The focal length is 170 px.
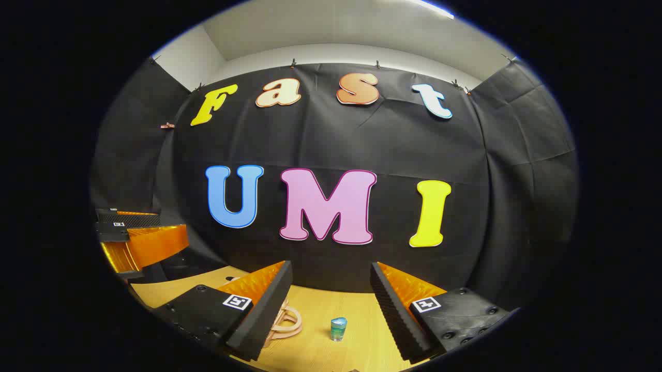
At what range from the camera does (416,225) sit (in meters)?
0.58

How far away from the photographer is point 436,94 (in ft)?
2.20

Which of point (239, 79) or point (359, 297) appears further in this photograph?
point (239, 79)

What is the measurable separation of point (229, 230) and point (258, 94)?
32.30 inches

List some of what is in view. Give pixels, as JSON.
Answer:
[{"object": "small jar", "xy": [338, 328]}]

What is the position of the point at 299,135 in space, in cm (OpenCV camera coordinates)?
(-13.6, -26.1, 65.0)

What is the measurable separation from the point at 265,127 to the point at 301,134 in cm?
18.9

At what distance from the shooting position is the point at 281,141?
0.65m

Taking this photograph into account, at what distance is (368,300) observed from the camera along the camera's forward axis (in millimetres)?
583

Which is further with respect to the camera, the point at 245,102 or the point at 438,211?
the point at 245,102

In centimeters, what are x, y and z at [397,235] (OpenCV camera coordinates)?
(25.4, 19.8, 58.6)

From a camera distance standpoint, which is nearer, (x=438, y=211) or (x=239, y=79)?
(x=438, y=211)

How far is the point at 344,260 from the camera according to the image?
606 millimetres

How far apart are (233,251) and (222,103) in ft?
3.02

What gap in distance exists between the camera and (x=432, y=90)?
68.0cm

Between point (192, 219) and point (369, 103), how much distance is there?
109.5 centimetres

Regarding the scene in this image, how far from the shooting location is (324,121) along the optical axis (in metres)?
0.66

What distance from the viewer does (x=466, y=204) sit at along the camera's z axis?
0.57 meters
